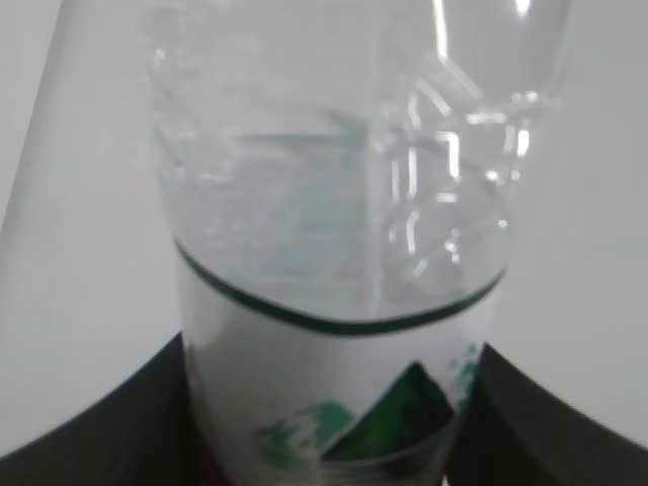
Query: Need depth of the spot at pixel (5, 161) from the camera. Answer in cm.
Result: approximately 45.5 centimetres
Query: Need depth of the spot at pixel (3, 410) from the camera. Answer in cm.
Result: approximately 40.2 centimetres
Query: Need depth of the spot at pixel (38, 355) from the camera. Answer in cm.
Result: approximately 41.8 centimetres
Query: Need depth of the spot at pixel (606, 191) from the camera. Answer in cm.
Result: approximately 44.6 centimetres
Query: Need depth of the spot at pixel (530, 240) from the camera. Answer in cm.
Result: approximately 43.7 centimetres
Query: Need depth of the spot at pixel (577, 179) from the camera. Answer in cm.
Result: approximately 45.1 centimetres
